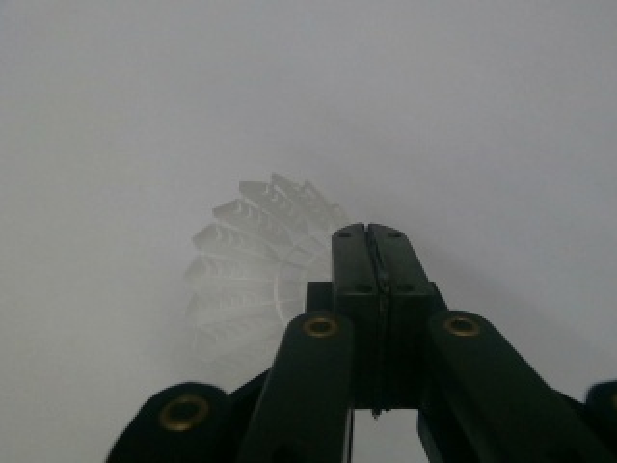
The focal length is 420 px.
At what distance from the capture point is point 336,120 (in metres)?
0.236

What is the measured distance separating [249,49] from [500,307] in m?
0.203

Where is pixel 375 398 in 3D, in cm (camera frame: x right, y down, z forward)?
(1.3, 3.3, 8.2)

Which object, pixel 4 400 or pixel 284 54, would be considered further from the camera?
pixel 284 54

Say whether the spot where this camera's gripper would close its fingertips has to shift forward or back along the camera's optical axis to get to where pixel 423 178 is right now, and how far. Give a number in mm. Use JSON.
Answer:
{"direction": "forward", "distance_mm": 112}

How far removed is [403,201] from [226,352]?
0.117 m

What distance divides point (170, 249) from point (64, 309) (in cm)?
5.9

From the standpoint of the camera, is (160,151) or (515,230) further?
(160,151)

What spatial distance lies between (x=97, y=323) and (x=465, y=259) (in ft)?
0.613

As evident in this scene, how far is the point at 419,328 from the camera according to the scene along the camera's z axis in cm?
8.1

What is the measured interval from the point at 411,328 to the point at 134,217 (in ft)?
0.609

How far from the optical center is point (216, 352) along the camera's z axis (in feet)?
0.666

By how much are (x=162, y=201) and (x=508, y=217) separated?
183mm

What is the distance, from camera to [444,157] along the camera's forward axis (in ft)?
0.743

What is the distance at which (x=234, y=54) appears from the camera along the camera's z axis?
253 millimetres

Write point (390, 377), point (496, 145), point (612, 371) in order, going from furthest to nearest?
1. point (496, 145)
2. point (612, 371)
3. point (390, 377)

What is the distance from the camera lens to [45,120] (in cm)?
24.7

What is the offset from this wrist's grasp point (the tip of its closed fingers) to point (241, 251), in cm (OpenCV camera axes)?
(-4.8, 0.4, 10.3)

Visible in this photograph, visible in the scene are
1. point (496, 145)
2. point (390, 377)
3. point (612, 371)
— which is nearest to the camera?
point (390, 377)

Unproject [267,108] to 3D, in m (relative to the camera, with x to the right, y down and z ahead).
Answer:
(-0.023, -0.070, 0.241)

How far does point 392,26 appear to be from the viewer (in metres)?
0.253

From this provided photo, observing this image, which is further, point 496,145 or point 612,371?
point 496,145

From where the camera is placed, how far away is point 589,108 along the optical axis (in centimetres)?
23.0

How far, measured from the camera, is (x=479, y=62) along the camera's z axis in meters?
0.242

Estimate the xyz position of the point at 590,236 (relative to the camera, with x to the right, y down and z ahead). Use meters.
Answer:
(0.147, 0.002, 0.210)

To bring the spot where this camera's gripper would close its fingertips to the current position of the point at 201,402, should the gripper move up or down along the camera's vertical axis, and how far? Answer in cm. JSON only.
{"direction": "down", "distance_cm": 1.8}

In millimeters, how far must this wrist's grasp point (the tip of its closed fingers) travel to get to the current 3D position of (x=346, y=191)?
115
